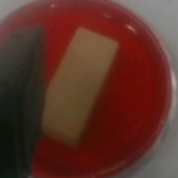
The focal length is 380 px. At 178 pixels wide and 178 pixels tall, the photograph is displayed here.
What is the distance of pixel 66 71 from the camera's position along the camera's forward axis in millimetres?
137

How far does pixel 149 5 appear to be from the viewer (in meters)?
0.173

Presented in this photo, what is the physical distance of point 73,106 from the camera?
13.3 cm

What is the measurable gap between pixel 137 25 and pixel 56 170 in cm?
6.5

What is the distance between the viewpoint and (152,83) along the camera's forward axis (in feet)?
0.478

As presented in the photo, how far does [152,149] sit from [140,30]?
0.048m

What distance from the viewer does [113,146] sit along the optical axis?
138mm

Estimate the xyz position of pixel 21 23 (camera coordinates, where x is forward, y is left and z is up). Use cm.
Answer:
(15.2, 2.7, 2.7)

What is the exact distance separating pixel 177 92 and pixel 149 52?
0.91 inches

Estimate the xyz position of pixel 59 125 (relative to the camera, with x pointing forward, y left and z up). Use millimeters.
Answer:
(131, 10, -12)

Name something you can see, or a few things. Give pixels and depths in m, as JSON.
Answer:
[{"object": "dish", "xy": [133, 97], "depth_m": 0.144}, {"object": "tan rectangular block", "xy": [76, 87], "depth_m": 0.135}]

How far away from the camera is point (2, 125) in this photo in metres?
0.074

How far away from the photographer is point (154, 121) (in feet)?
0.464

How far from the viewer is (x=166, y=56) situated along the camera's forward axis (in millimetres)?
149
